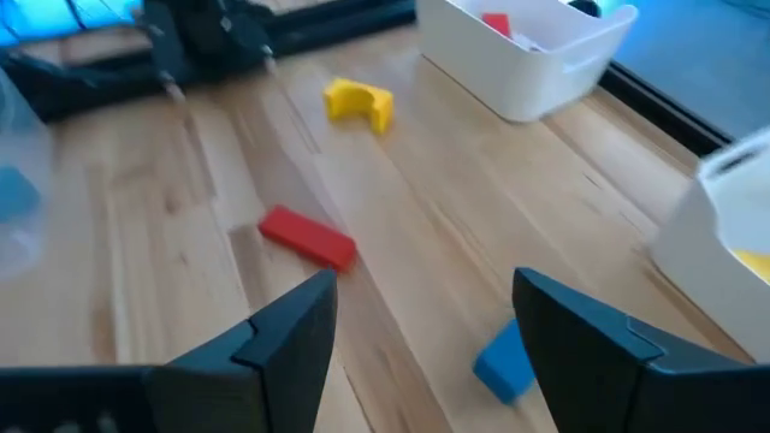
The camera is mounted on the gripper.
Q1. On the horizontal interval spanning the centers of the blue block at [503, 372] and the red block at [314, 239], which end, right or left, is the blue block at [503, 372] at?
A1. right

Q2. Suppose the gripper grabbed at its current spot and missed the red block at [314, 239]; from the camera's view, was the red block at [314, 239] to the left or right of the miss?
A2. left

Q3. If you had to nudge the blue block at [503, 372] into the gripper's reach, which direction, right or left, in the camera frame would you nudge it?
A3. left

